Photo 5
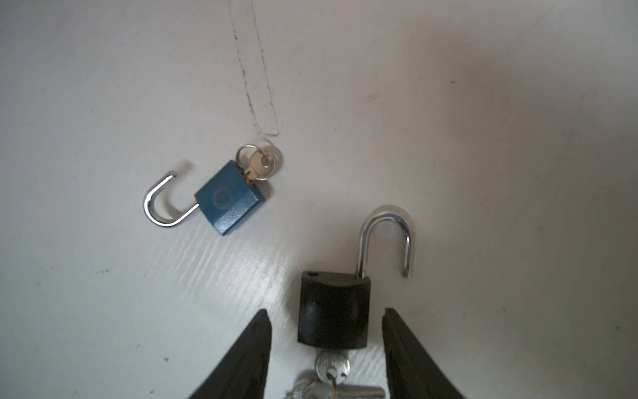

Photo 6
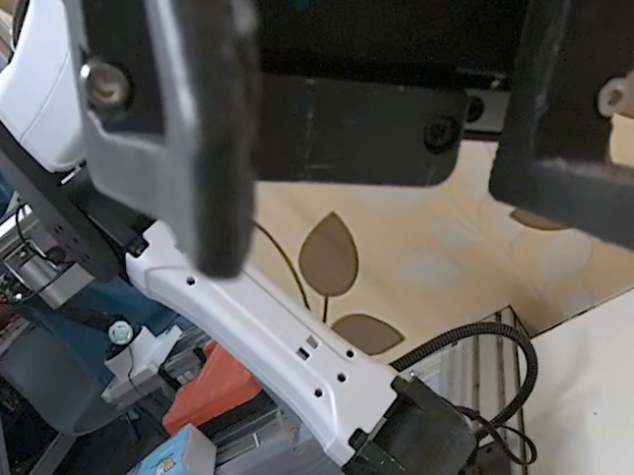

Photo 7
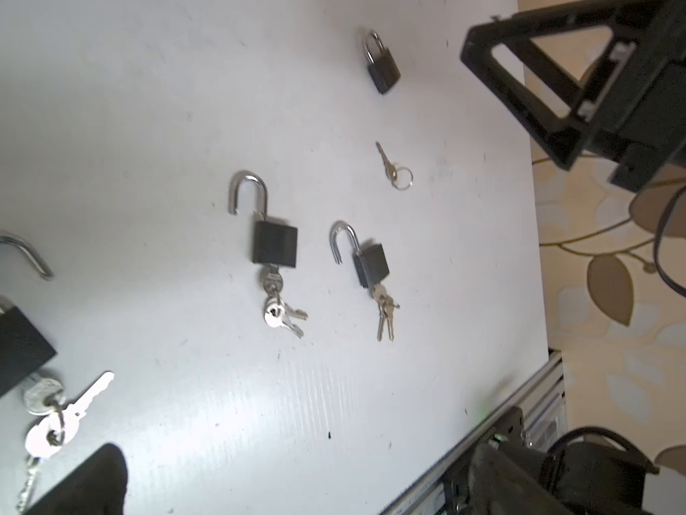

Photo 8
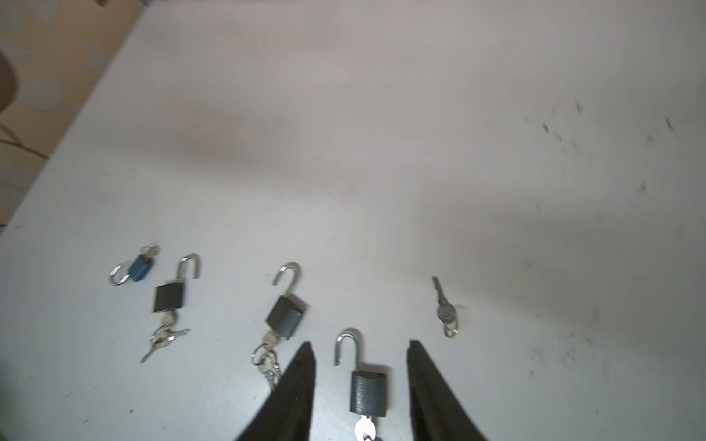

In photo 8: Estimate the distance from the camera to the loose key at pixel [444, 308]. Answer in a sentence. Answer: The photo places the loose key at pixel [444, 308] at a depth of 23.0cm.
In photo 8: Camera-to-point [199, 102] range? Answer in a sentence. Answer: The photo places point [199, 102] at a depth of 41.0cm.
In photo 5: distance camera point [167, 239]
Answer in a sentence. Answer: The z-distance from the camera to point [167, 239] is 11.4cm.
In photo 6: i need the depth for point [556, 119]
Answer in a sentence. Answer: Along the camera's viewing axis, point [556, 119] is 12.6cm out.
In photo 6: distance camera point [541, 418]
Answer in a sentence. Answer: The distance from the camera to point [541, 418] is 56.7cm.
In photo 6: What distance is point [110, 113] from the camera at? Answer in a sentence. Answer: Seen from the camera, point [110, 113] lies at a depth of 11.9cm.
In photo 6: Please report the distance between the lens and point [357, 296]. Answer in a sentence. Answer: The camera sees point [357, 296] at a depth of 78.8cm.
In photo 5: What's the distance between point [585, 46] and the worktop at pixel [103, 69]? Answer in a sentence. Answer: A straight line from point [585, 46] to the worktop at pixel [103, 69] would be 23.9cm long.
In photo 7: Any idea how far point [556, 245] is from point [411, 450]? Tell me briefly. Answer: Straight-line distance, point [556, 245] to point [411, 450]: 48.9cm.
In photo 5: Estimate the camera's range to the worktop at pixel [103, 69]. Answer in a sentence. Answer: The worktop at pixel [103, 69] is at a depth of 11.7cm.
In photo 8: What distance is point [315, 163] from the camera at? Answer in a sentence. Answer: The depth of point [315, 163] is 31.7cm.
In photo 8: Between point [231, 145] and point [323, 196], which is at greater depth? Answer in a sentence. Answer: Ranking point [231, 145] and point [323, 196] by depth, the farther comes out as point [231, 145].
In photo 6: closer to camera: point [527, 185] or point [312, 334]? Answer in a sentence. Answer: Looking at point [527, 185] and point [312, 334], the camera sits closer to point [527, 185].
